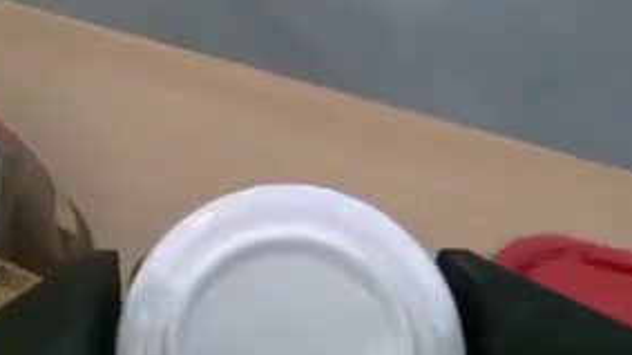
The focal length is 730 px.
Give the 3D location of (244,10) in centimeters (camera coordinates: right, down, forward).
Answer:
(-11.7, -26.9, 116.3)

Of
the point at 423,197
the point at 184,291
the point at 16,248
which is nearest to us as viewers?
the point at 184,291

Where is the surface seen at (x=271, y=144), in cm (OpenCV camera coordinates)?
(-1.3, -0.9, 20.6)

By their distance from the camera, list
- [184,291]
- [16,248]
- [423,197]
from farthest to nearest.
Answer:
[423,197] > [16,248] > [184,291]

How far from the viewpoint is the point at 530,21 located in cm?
120.9

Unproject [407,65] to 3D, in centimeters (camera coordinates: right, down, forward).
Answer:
(13.9, -17.5, 117.0)

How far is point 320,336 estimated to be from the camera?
0.306 ft

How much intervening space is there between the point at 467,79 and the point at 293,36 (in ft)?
0.92

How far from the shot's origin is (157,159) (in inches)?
7.93

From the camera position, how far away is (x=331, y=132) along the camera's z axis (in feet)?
0.69

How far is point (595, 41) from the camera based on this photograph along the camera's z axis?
47.84 inches

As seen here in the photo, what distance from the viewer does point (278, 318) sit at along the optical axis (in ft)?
0.30

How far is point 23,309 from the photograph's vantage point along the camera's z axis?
0.08 meters

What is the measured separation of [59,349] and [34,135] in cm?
13.8

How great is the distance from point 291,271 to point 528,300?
2.8cm

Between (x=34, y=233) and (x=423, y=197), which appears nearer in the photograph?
(x=34, y=233)

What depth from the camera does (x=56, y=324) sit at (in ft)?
0.25

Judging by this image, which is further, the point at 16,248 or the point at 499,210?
the point at 499,210

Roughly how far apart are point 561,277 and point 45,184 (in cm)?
10.2

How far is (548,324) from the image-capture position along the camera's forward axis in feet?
0.27

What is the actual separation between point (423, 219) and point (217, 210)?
0.12 meters

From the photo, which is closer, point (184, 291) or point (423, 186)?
point (184, 291)

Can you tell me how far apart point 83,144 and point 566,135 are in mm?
1070
